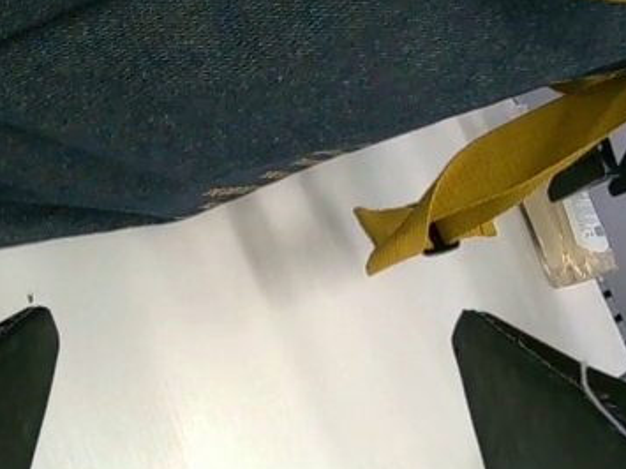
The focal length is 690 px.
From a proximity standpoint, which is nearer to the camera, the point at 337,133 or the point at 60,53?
the point at 60,53

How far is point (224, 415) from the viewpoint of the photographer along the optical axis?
0.392 metres

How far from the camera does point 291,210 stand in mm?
491

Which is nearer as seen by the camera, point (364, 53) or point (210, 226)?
point (364, 53)

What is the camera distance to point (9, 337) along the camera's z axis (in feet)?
0.396

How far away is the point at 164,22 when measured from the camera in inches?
9.09

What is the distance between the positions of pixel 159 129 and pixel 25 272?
0.125m

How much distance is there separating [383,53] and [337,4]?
30 mm

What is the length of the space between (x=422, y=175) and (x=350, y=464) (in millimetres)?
275

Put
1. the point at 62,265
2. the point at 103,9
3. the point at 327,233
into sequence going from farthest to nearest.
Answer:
the point at 327,233
the point at 62,265
the point at 103,9

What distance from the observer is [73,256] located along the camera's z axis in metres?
0.364

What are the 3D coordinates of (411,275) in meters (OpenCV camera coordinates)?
(0.078, 0.033, 0.554)

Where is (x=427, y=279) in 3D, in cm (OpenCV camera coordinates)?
(9.2, 3.7, 56.7)

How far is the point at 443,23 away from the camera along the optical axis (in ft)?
0.823

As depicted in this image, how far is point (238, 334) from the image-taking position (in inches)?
16.53

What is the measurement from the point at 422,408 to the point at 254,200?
7.70 inches

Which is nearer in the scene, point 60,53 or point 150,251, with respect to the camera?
point 60,53

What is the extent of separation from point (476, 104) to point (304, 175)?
0.768ft

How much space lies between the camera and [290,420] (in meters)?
0.422

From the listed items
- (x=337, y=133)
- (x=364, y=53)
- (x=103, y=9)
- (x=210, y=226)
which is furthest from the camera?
(x=210, y=226)

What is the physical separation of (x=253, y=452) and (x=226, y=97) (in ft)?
0.730

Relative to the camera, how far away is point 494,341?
0.131 meters

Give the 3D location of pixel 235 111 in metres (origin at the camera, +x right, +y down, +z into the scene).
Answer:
(-0.031, -0.048, 0.271)
